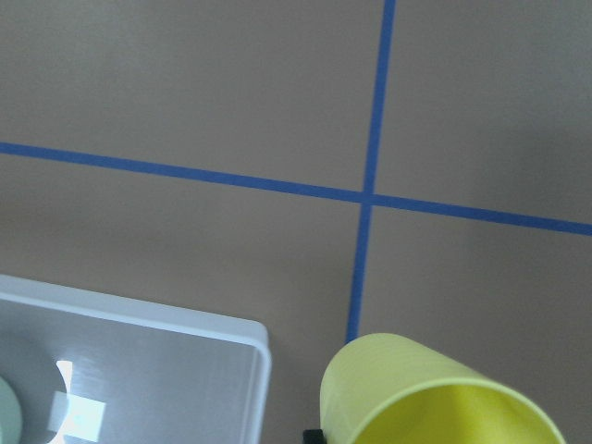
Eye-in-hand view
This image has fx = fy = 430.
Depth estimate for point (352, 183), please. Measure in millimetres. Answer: 374
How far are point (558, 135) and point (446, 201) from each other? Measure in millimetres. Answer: 113
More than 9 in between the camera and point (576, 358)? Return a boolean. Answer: True
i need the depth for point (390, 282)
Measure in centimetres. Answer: 37.2
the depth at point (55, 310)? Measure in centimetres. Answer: 37.4
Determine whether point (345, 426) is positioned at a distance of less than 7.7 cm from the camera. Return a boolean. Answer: False
